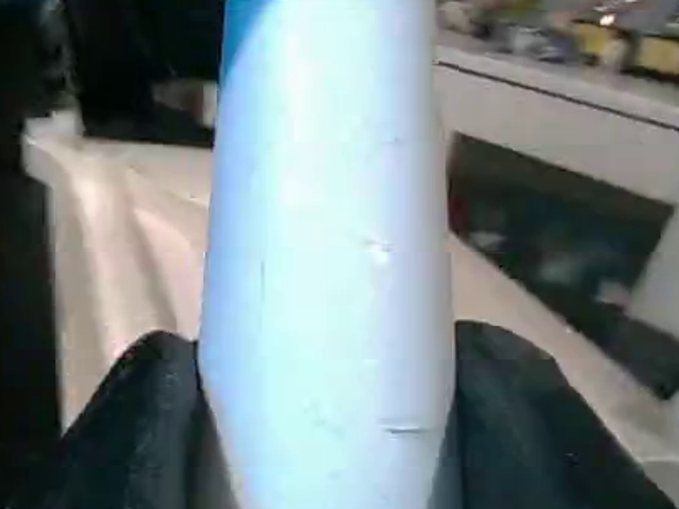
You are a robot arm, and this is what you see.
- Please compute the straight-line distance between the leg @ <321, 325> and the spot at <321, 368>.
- 0.6 centimetres
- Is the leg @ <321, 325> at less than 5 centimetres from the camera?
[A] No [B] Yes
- A
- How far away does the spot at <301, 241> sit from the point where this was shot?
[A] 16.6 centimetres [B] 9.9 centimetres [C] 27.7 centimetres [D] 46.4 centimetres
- B
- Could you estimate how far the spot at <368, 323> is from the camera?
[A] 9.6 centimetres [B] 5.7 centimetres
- A
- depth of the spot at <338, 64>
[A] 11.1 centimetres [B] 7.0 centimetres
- A
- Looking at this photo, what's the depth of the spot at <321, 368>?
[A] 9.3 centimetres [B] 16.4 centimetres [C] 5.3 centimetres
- A
